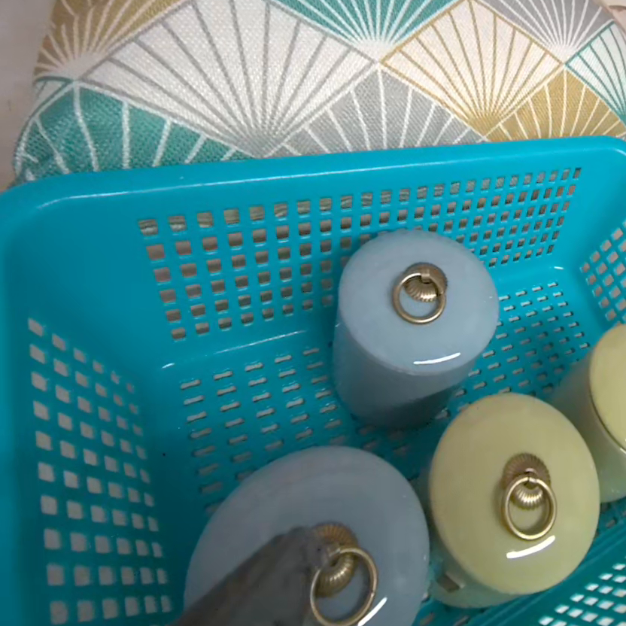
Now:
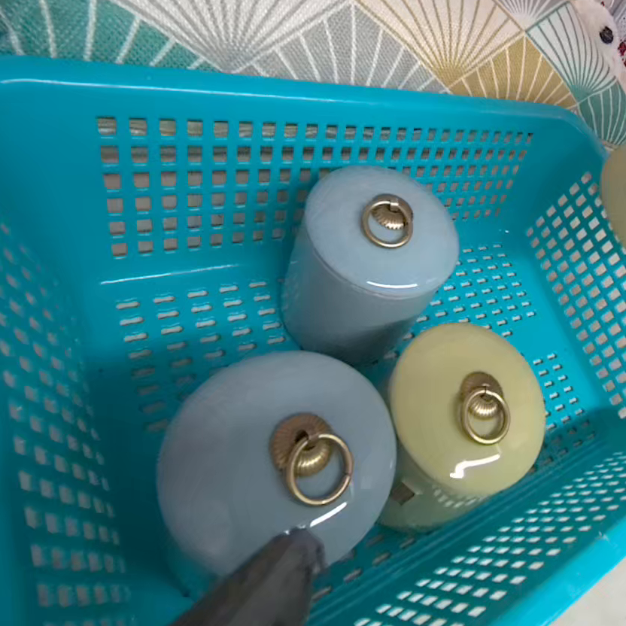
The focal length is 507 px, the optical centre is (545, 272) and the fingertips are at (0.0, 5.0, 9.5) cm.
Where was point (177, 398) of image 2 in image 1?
[233, 478]
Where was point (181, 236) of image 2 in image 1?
[234, 314]
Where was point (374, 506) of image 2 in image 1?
[411, 606]
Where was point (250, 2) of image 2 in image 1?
[276, 85]
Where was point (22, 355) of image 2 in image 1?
[68, 468]
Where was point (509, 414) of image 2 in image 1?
[556, 501]
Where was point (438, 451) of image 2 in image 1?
[478, 548]
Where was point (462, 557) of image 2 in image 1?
out of view
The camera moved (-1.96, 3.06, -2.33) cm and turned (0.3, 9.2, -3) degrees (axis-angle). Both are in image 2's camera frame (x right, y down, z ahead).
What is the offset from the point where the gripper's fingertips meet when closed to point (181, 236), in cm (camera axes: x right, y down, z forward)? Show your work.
In image 1: (234, 314)
Lens distortion: small
Without the rotation = (234, 314) rotated by (-0.3, -9.2, 3) degrees = (106, 301)
Parallax in x = 106 - 181 = -75 px
Pixels from centre = 106 - 545 = -439 px
Depth = (focal length * move right - pixels from centre * move ahead) / parallax = (507 * (-1.96) - (-439) * (-2.33)) / (-75) = (-993.72 - 1022.87) / (-75) = -2016.59 / (-75) = 26.9 cm
Right of the camera = (x - centre x) * depth / focal length = (181 - 545) * 26.9 / 507 = -19.3 cm
Down from the camera = (y - centre y) * depth / focal length = (236 - 272) * 26.9 / 507 = -1.9 cm
Offset = (right, down, depth) - fingertips = (-19.3, -1.9, 26.9) - (0.0, 5.0, 9.5) = (-19.3, -6.9, 17.4) cm
Between the fingers? no
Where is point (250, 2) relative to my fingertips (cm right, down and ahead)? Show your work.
In image 1: (276, 85)
Lens distortion: small
Without the rotation = (276, 85) rotated by (-0.3, -9.2, 3) degrees = (173, 51)
Parallax in x = 173 - 250 = -77 px
Pixels from centre = 173 - 545 = -372 px
Depth = (focal length * move right - pixels from centre * move ahead) / parallax = (507 * (-1.96) - (-372) * (-2.33)) / (-77) = (-993.72 - 866.76) / (-77) = -1860.48 / (-77) = 24.2 cm
Right of the camera ~ -14.1 cm
Down from the camera ~ -12.1 cm
Offset = (right, down, depth) - fingertips = (-14.1, -12.1, 24.2) - (0.0, 5.0, 9.5) = (-14.1, -17.1, 14.7) cm
Between the fingers? no
